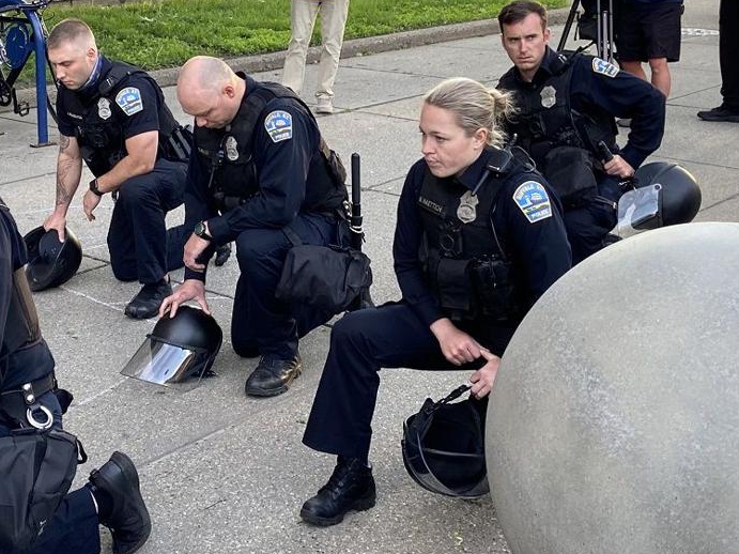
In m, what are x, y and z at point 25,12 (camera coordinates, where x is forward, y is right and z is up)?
(9.93, -2.67, 2.05)

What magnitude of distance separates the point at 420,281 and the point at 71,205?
14.2 feet

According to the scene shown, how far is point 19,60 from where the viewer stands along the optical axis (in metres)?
10.2

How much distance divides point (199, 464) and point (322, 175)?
5.00 feet

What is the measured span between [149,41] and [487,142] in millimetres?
9268

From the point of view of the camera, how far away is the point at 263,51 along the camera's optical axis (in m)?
13.3

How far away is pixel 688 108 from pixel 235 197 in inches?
271

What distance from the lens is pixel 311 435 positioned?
170 inches

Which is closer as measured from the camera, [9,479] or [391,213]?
[9,479]

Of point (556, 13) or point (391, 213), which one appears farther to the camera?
point (556, 13)

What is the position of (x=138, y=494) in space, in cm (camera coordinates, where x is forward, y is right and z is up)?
(409, -73, -69)

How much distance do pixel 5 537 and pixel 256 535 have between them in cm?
113

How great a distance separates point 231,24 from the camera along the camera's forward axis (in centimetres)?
1419

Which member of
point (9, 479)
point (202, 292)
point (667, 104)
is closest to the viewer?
point (9, 479)

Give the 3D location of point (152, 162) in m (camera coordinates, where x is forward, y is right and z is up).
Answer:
(6.49, -1.09, 0.58)

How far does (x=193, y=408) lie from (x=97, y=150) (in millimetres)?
1879

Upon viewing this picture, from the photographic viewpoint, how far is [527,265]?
4197 mm

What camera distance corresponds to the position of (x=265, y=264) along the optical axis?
5.46 meters

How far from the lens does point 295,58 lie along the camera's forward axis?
11169 millimetres

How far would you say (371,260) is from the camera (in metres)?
7.32

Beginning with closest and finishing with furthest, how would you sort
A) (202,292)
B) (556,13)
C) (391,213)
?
(202,292) → (391,213) → (556,13)

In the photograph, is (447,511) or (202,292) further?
(202,292)

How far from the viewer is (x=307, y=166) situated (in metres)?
5.51
